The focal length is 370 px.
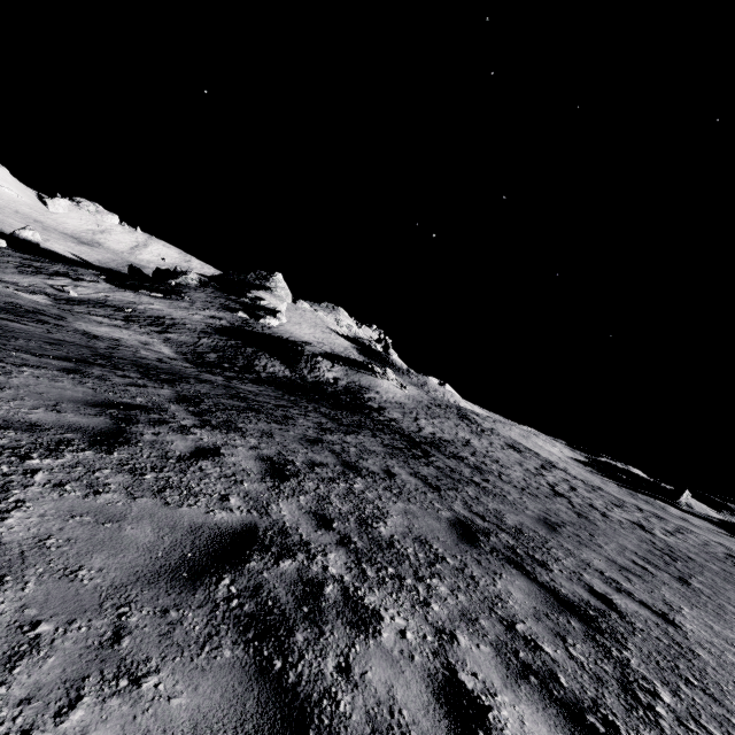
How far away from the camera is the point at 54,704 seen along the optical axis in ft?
4.74

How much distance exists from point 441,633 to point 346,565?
967 mm

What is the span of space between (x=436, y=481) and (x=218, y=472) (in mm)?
5872

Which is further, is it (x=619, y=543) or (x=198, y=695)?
(x=619, y=543)

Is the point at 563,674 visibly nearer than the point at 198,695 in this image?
No

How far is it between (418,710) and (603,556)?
7530mm

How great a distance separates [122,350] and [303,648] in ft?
53.4

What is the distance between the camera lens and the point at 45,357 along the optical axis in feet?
25.3

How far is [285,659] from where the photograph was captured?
2070 millimetres

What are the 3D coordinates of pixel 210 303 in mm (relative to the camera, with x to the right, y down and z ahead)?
(-24034, -9772, 56344)

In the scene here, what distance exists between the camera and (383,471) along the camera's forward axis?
793 centimetres

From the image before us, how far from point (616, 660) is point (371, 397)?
29.1 metres

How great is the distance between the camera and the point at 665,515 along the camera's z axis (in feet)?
98.4

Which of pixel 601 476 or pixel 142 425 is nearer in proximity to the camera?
pixel 142 425

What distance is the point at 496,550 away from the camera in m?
5.45

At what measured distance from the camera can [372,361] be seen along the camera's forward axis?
7344 centimetres

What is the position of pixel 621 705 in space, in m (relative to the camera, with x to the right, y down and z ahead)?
(1.97, 2.62, 2.85)

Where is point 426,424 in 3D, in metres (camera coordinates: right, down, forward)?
(4.40, 4.23, 27.34)

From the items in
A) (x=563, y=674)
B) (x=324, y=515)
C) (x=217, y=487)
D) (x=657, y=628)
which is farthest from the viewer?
(x=657, y=628)

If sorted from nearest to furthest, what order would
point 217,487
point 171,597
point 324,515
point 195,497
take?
point 171,597, point 195,497, point 217,487, point 324,515

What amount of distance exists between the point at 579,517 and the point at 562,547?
17.6 feet

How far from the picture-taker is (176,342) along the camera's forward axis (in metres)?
29.2

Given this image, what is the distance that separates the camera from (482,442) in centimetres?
2783
